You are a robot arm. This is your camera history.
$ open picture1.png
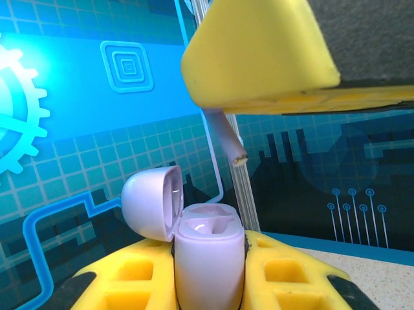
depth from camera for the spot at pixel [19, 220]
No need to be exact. about 40 centimetres
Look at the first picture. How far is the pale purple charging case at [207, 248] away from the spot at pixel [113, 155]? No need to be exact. about 50 centimetres
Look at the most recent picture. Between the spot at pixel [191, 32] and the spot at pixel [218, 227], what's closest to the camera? the spot at pixel [218, 227]
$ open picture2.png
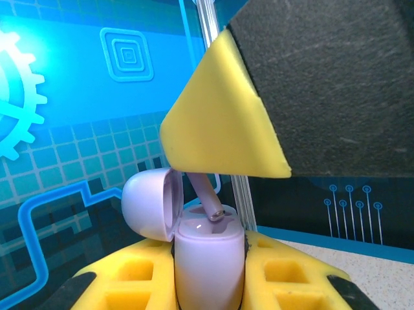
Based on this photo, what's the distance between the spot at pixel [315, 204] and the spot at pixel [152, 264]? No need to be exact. about 68 centimetres
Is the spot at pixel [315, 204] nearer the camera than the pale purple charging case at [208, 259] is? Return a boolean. false
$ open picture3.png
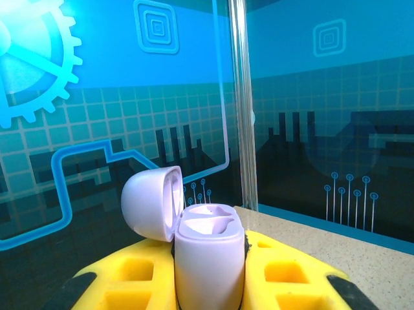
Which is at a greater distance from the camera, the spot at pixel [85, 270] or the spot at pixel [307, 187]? the spot at pixel [307, 187]
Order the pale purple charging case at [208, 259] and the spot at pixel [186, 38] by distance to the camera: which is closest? the pale purple charging case at [208, 259]
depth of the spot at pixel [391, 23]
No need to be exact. about 51 centimetres
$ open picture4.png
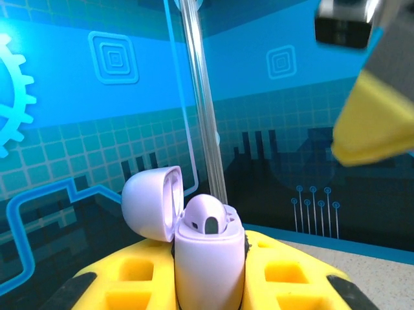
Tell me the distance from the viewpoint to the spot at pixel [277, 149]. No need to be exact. about 71 centimetres
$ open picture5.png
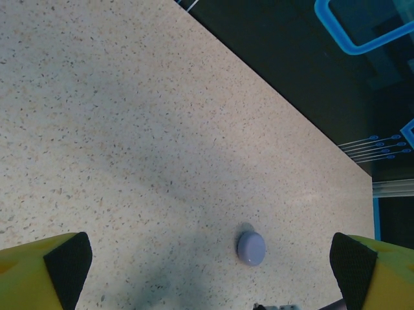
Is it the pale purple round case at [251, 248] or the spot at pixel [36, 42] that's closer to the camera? the spot at pixel [36, 42]
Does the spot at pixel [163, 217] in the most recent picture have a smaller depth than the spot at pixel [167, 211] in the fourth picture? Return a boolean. false
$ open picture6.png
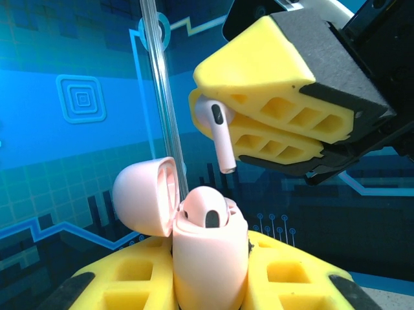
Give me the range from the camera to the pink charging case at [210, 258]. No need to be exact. about 6 centimetres
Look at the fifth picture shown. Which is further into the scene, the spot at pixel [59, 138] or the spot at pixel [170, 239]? the spot at pixel [170, 239]
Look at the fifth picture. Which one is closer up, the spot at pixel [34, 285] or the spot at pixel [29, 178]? the spot at pixel [34, 285]
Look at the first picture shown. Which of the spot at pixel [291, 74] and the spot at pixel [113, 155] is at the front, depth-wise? the spot at pixel [291, 74]
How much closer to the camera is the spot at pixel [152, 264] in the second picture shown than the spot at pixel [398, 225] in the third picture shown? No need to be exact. 51 centimetres
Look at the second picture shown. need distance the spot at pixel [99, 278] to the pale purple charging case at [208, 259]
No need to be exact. about 3 centimetres
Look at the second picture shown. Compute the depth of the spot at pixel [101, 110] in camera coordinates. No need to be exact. about 51 centimetres
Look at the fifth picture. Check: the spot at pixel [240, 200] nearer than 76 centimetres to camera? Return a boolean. true
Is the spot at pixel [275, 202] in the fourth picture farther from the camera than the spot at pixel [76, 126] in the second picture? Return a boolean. true
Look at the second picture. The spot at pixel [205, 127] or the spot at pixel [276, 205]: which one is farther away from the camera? the spot at pixel [276, 205]
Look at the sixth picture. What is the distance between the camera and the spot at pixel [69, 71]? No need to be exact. about 59 centimetres
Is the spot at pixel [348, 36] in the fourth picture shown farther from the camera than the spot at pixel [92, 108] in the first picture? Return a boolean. false
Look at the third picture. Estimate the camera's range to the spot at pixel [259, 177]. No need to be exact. about 84 centimetres
